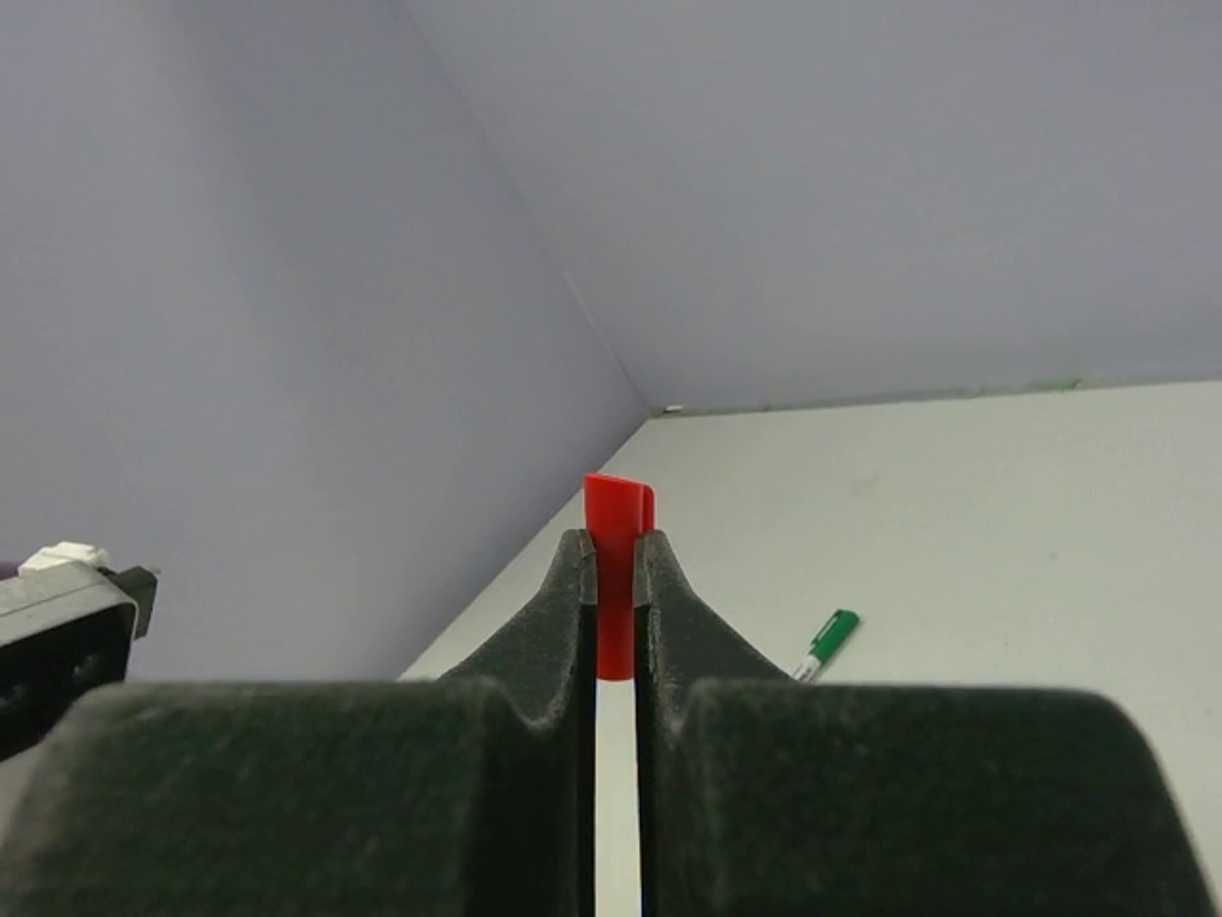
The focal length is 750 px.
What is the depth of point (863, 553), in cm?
53.7
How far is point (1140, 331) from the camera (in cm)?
53.5
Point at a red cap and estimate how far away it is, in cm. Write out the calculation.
Pixel: (615, 505)
Endpoints: (619, 478), (619, 681)
Size in the image = 681 - 478 = 203 px
Actual size ≈ 3.7 cm
Distance from the camera = focal length * actual size / size in the image = 750 * 3.7 / 203 = 13.7 cm
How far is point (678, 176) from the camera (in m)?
0.702
